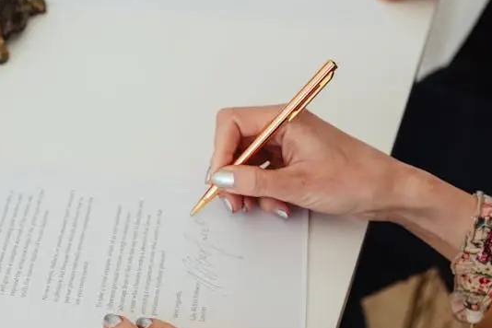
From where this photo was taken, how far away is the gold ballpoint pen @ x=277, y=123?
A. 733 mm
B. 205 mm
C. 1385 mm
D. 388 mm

A.

